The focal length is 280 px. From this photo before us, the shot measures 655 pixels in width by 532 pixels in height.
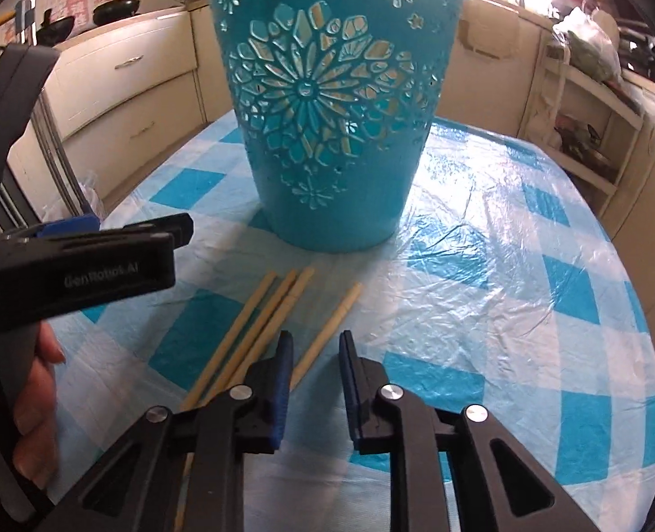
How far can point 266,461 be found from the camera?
91 mm

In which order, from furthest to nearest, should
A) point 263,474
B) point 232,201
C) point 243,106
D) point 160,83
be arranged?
1. point 160,83
2. point 232,201
3. point 243,106
4. point 263,474

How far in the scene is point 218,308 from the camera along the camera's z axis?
140mm

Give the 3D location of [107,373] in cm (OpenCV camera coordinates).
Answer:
(-12.0, 5.8, 10.7)

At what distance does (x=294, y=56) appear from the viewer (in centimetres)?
7.9

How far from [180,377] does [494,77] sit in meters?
1.10

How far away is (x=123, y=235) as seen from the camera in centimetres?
7.7

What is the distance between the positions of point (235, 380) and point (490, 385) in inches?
4.84

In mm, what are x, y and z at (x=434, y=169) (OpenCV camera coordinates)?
(101, -91, 237)

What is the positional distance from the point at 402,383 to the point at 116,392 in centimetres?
14.5

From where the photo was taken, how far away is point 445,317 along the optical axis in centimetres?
13.9

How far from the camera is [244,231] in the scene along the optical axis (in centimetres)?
18.0

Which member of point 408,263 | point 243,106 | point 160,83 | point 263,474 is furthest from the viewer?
point 160,83

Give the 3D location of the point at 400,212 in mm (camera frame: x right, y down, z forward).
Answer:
(46, -34, 169)

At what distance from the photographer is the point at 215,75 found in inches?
40.04

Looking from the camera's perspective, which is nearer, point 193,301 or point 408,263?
point 193,301

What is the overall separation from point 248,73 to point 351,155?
5.8cm

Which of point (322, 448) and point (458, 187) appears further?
point (458, 187)

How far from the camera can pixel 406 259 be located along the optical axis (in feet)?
0.54

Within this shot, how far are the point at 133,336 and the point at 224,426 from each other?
0.10 meters

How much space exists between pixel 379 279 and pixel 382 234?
0.099 feet

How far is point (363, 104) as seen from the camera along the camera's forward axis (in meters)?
0.09

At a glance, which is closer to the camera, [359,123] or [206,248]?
[359,123]
